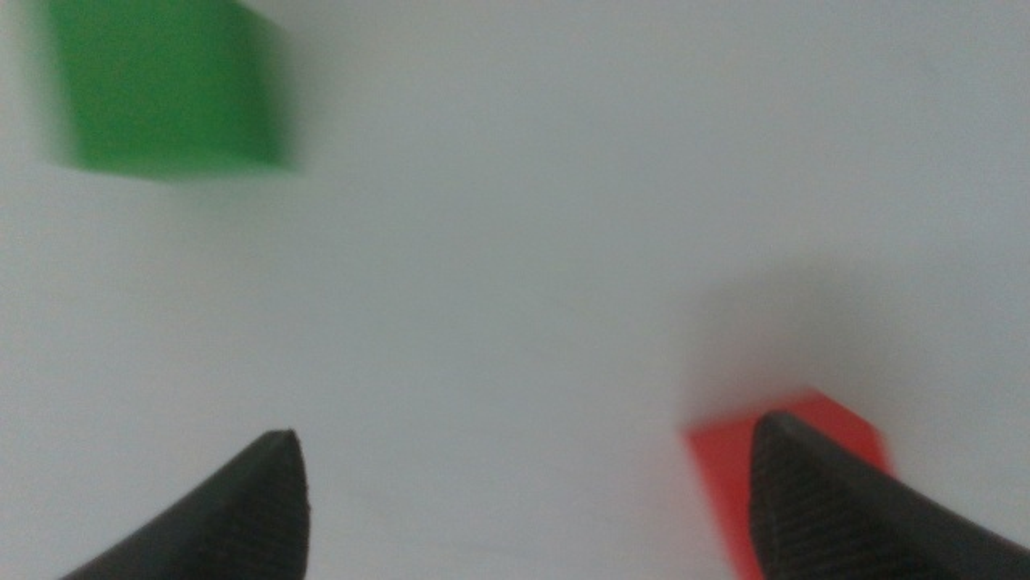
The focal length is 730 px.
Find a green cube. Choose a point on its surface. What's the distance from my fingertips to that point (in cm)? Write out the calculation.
Where the fingertips would meet: pixel (538, 480), depth ≈ 11.9 cm
Green cube: pixel (163, 82), depth ≈ 20.1 cm
Forward = object depth - fingertip depth = 20.1 - 11.9 = 8.2 cm
Right of the fingertips ≈ -10.0 cm
Down from the fingertips ≈ -8.8 cm
Distance = √(forward² + right² + down²) = √(8.2² + (-10.0)² + (-8.8)²) = 15.6 cm
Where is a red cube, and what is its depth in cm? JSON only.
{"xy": [728, 463], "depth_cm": 23.3}
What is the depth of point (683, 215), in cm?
25.1
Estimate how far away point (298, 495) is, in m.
0.112
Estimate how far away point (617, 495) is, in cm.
25.5
